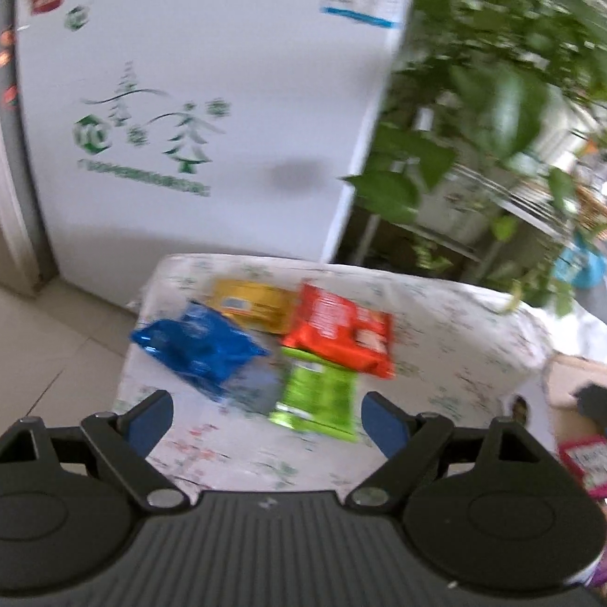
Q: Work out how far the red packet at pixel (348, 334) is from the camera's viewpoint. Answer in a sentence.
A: From where the picture was taken, the red packet at pixel (348, 334) is about 30.5 centimetres away.
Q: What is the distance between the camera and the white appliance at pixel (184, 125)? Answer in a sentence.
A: Relative to the camera, the white appliance at pixel (184, 125) sits at a depth of 33.2 centimetres.
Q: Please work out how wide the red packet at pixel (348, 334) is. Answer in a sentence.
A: For the red packet at pixel (348, 334), the width is 9.3 centimetres.
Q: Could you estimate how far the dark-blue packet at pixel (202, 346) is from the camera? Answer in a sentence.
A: In this image, the depth of the dark-blue packet at pixel (202, 346) is roughly 24.3 centimetres.
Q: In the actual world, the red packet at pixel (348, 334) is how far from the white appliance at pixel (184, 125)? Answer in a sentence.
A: The white appliance at pixel (184, 125) lies at a distance from the red packet at pixel (348, 334) of about 27.8 centimetres.
